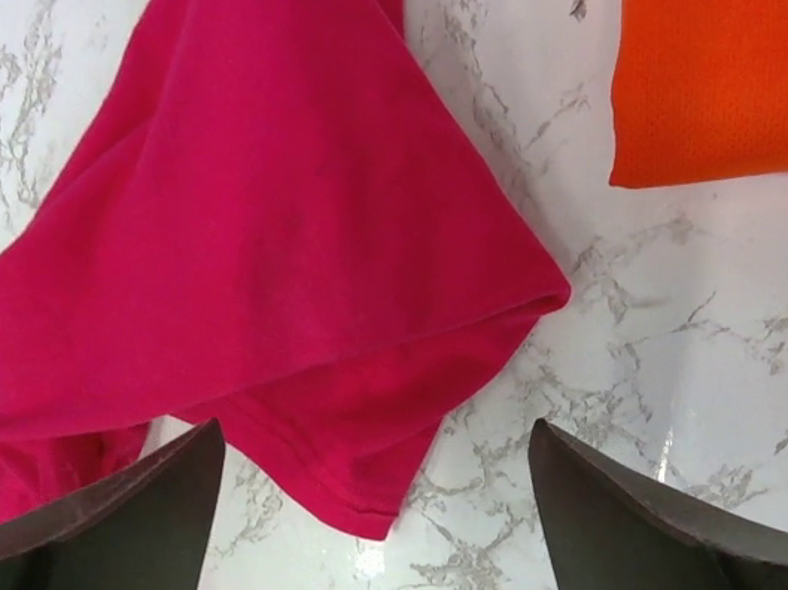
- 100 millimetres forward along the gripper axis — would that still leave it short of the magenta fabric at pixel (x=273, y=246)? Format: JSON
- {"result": false}
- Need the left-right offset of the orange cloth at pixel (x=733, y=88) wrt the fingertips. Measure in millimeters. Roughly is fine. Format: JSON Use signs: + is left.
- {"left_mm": -82}
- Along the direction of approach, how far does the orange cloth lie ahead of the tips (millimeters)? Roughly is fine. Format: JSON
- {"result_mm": 50}
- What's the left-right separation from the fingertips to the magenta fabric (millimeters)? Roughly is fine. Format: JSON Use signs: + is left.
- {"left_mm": 31}
